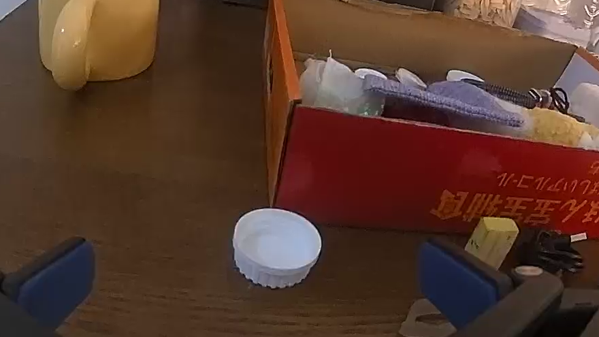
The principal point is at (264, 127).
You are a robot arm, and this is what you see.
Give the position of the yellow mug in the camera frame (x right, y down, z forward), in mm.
(-112, -78, 337)

